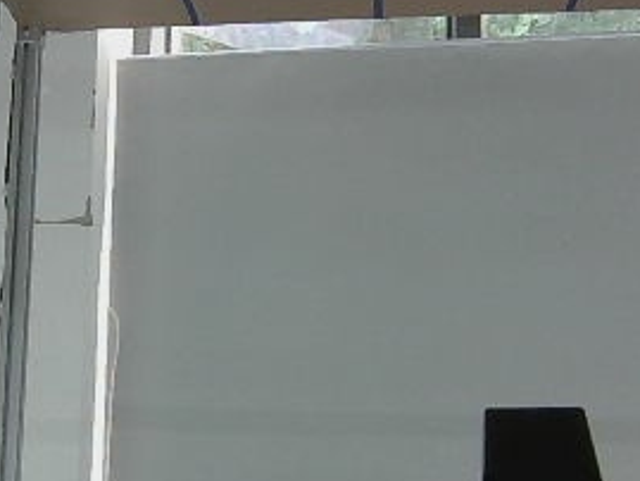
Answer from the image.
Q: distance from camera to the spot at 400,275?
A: It's roughly 2.55m from the lens.
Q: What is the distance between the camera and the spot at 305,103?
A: It's about 2.63m away.
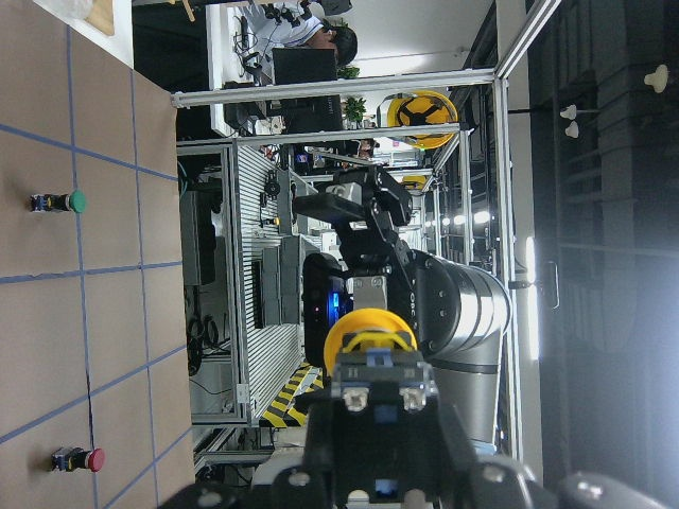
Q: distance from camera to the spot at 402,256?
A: It's roughly 0.28m from the lens.
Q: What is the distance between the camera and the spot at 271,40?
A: It's about 2.53m away.
